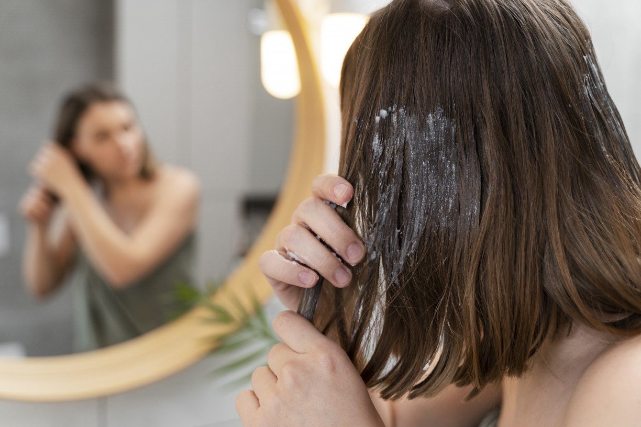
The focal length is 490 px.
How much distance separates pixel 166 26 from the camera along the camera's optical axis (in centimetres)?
76

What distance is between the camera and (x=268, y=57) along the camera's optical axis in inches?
34.4

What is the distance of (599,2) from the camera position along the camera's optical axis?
115cm

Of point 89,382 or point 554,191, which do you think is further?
point 89,382

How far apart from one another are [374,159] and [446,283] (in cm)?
12

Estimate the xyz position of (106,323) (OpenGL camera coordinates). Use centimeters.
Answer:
(-35, -18, -78)

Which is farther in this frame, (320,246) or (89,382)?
(89,382)

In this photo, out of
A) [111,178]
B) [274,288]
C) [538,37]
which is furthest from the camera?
[111,178]

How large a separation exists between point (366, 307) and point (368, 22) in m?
0.24

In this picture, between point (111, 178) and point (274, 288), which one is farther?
point (111, 178)

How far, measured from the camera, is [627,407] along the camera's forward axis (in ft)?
1.04

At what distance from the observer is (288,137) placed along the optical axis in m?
0.92

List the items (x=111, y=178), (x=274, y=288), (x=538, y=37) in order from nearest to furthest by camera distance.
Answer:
(x=538, y=37) → (x=274, y=288) → (x=111, y=178)

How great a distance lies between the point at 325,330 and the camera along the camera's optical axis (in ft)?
1.47

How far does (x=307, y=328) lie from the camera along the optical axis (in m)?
0.42

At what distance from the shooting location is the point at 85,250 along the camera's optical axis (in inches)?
29.5

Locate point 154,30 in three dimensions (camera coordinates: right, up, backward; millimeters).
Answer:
(-257, 283, -751)

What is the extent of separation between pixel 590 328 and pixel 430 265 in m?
0.14

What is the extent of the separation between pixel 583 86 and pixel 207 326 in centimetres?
70

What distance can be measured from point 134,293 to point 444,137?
2.02 feet

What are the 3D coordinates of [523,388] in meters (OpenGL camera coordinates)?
(0.20, -0.17, -0.47)

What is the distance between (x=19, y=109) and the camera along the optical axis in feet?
2.24

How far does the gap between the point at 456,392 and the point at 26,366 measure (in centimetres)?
62
